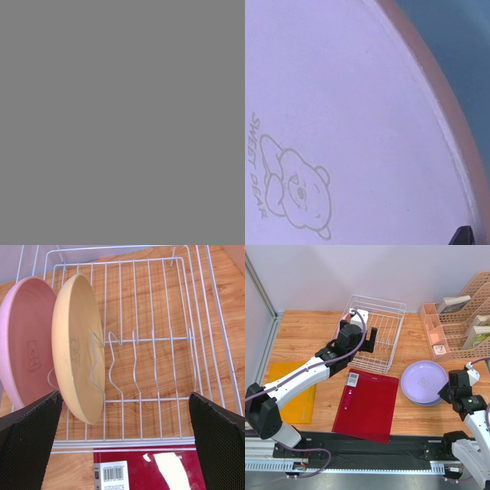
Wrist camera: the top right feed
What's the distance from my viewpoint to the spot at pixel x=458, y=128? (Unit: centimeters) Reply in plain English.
From the lens, the spot at pixel x=458, y=128 is about 11.9 centimeters away.
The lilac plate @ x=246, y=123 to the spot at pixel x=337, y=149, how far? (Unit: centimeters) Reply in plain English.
The direct distance between the lilac plate @ x=246, y=123 and the spot at pixel x=337, y=149 works out to 4.2 centimeters.
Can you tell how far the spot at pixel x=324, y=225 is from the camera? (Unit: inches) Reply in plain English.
The spot at pixel x=324, y=225 appears at a camera distance of 7.5 inches.
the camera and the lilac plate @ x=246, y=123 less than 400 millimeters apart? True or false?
True
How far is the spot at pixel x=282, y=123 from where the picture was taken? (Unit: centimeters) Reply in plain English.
The range from the camera to the spot at pixel x=282, y=123 is 18.7 centimeters.
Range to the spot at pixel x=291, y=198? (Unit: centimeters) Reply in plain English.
The distance between the lens and the spot at pixel x=291, y=198 is 19.7 centimeters.
